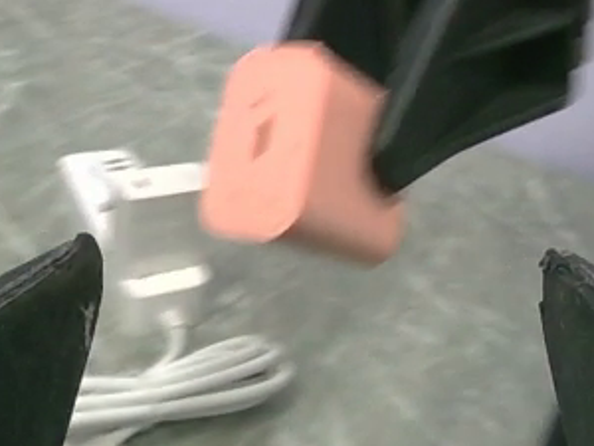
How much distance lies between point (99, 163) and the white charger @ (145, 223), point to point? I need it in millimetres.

I get 131 mm.

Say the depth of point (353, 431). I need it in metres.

About 0.429 m.

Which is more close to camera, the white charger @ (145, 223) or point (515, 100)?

Point (515, 100).

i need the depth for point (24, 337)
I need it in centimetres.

Somewhere near 12.0 cm.

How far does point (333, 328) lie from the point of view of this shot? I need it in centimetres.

Approximately 49.5 cm.

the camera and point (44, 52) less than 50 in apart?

Yep

